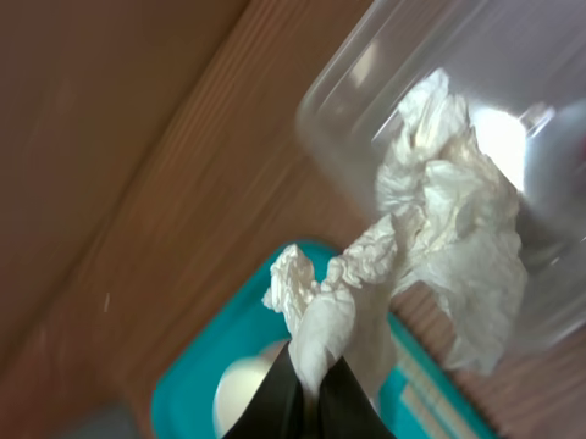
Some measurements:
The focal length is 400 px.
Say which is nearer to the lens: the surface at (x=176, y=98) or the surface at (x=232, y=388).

surface at (x=232, y=388)

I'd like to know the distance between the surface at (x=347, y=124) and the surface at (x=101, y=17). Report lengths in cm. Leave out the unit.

21.2

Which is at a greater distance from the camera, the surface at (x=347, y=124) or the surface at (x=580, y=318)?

surface at (x=347, y=124)

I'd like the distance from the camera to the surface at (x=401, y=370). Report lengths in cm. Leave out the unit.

31.1

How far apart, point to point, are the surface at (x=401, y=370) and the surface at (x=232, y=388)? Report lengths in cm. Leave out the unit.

13.1

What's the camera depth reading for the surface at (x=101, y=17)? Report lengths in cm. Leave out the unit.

31.6

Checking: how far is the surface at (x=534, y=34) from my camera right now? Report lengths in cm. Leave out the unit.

26.0

